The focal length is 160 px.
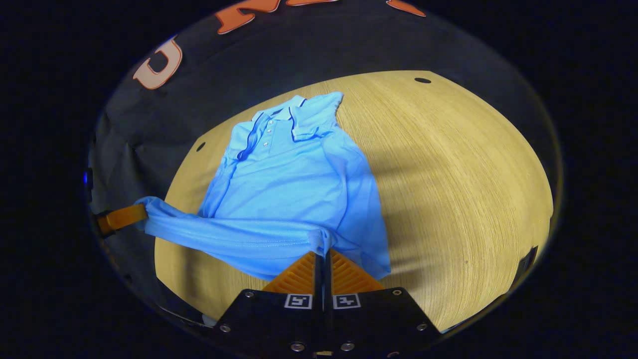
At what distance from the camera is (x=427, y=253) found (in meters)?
0.112

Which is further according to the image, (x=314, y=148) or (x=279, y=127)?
(x=279, y=127)

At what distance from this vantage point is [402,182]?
0.535ft

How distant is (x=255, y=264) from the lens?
0.505 feet

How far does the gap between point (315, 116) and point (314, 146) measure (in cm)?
8.9

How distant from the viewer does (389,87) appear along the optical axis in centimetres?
30.2

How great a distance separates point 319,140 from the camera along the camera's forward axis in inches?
9.45

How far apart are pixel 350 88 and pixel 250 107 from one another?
0.390 meters

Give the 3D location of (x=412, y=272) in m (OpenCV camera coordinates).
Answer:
(0.086, 0.093, 0.107)

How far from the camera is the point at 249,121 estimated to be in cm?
36.6

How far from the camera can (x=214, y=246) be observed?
0.541 ft

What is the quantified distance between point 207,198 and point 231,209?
9.2 cm

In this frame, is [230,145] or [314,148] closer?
[314,148]

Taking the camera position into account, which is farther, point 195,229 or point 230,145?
point 230,145

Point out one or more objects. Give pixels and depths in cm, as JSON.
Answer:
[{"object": "shirt", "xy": [289, 185], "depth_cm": 20.8}]

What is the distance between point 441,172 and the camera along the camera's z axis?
0.150 metres

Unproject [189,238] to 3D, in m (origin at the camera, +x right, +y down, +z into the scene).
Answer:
(-0.197, 0.094, 0.166)

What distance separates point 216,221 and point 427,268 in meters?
0.261
